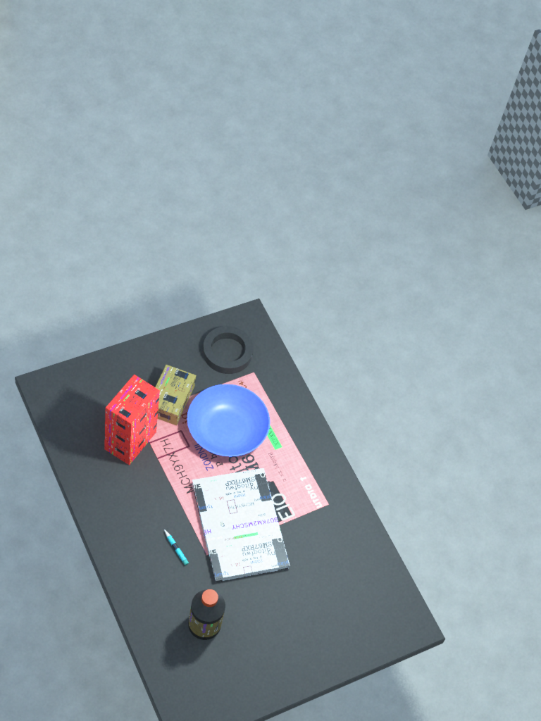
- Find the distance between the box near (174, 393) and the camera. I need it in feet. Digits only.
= 9.2
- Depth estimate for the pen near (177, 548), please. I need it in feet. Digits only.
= 8.7
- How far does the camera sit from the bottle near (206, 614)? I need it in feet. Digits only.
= 8.2
